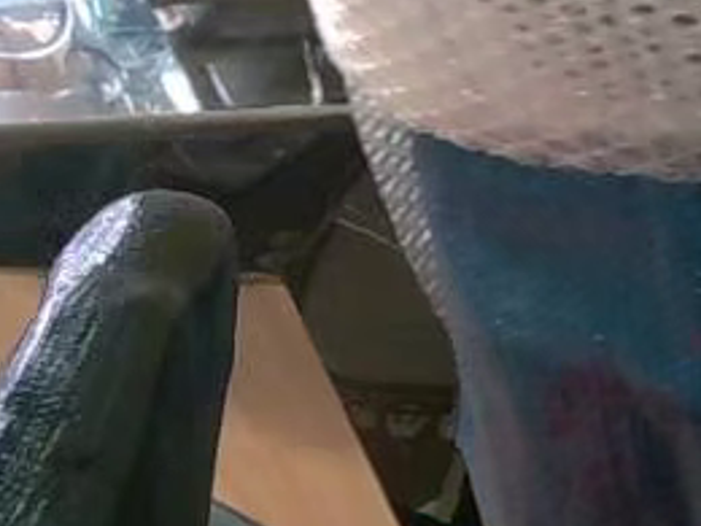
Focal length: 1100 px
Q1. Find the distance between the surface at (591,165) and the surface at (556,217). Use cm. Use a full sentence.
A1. The straight-line distance between the surface at (591,165) and the surface at (556,217) is 3.3 centimetres.

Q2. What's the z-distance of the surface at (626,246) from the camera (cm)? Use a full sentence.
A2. Measured from the camera, the surface at (626,246) is 26.6 centimetres away.

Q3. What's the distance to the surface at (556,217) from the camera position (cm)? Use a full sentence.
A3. The surface at (556,217) sits 27.3 centimetres from the camera.

